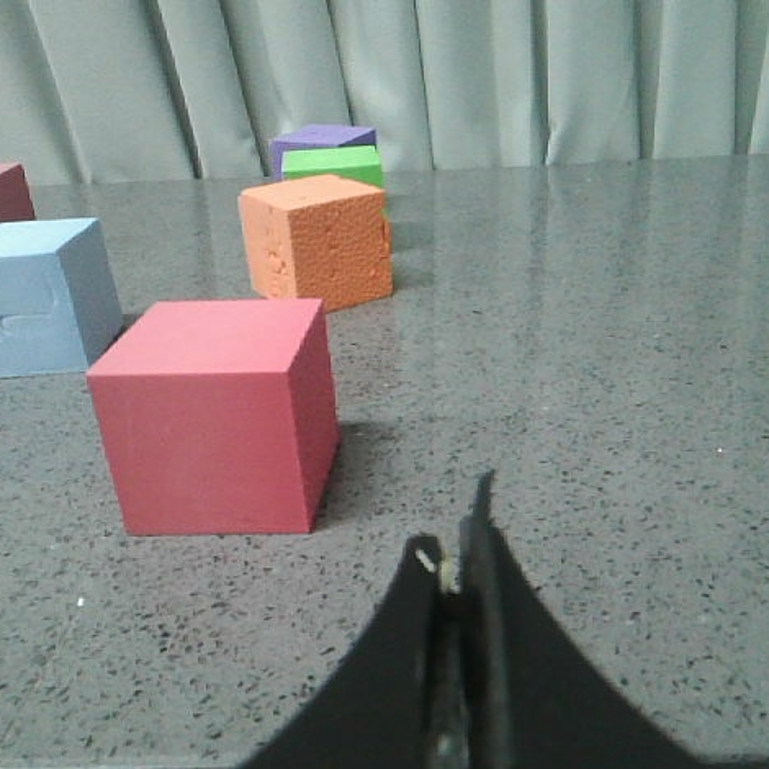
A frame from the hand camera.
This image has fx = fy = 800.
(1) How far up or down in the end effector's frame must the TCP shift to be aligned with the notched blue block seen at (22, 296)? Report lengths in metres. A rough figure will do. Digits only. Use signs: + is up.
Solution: -0.03
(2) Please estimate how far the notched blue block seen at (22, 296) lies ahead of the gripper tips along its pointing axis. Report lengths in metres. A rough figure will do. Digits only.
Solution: 0.26
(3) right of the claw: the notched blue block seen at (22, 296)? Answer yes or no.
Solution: No.
